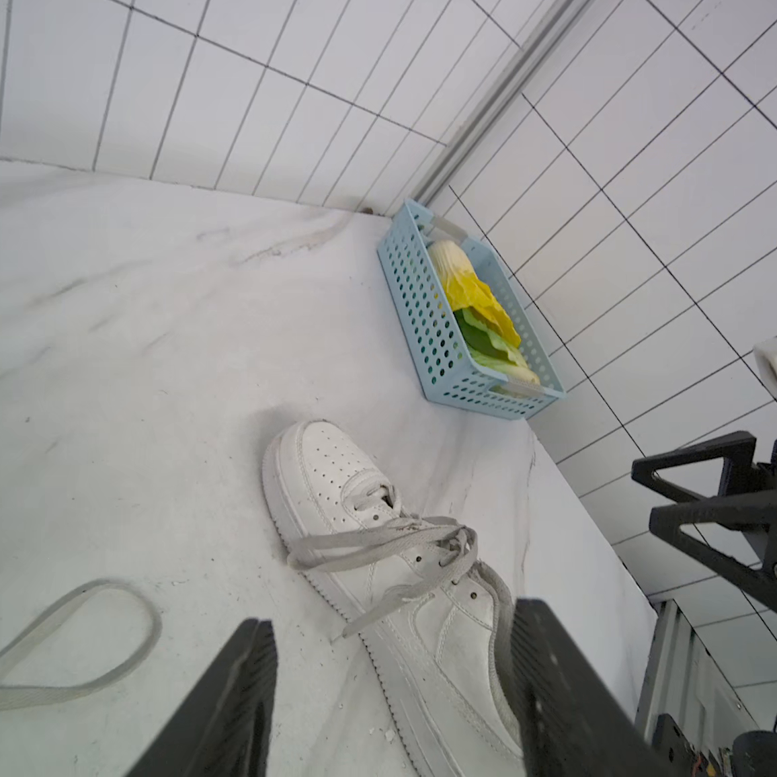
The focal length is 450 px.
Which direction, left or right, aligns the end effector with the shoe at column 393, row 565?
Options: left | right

right

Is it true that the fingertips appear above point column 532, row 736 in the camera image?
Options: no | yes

yes

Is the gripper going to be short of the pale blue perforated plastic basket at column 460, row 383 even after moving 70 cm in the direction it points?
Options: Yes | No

No

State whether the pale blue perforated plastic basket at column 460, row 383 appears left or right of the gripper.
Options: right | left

right

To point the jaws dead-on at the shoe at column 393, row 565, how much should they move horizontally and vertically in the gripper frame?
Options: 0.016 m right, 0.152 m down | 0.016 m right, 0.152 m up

0.016 m right, 0.152 m down

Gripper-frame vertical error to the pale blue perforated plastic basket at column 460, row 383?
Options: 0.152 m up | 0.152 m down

0.152 m down

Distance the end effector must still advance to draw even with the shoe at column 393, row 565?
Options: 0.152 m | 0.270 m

0.152 m

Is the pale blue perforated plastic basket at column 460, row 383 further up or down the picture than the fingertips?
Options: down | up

up

